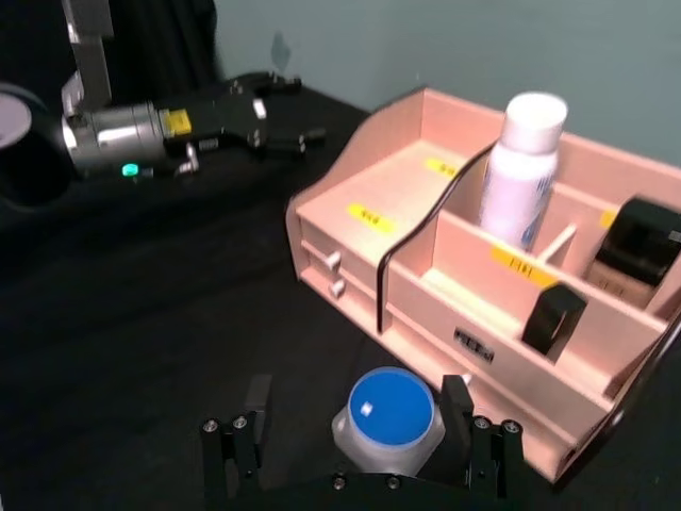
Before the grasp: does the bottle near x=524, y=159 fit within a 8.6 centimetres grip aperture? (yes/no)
yes
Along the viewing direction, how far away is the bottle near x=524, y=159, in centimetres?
around 26.3 centimetres
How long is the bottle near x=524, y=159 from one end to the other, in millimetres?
around 101 millimetres
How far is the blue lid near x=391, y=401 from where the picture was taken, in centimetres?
around 26.6 centimetres
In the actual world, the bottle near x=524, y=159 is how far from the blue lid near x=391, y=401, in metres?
around 0.175 metres
